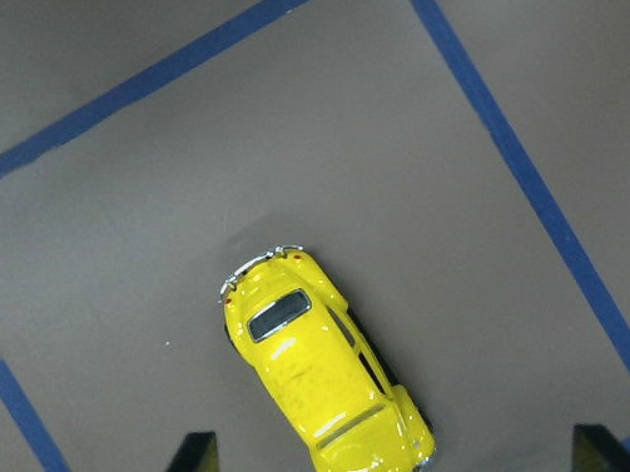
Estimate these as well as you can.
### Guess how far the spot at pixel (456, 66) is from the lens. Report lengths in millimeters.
245 mm.

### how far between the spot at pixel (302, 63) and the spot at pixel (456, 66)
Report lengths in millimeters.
66 mm.

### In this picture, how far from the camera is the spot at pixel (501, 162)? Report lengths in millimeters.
245 mm.

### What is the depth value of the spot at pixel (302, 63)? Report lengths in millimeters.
248 mm.

